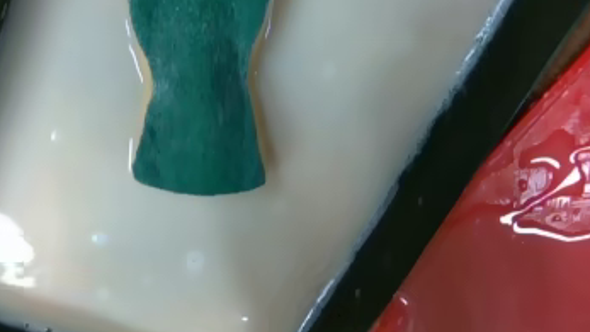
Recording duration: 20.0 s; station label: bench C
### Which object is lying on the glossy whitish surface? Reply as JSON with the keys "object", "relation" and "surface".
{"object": "green scrub sponge", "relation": "on", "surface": "glossy whitish surface"}

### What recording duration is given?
20.0 s

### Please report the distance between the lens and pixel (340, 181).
24.3 centimetres

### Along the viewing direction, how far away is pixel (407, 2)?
22.1 centimetres

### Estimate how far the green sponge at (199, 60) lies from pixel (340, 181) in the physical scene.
8.1 centimetres

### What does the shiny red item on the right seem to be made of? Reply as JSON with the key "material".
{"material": "plastic"}

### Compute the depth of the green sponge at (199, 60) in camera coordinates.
20.4 centimetres

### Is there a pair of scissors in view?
No, there are no scissors in view.

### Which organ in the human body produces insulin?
The pancreas produces insulin.

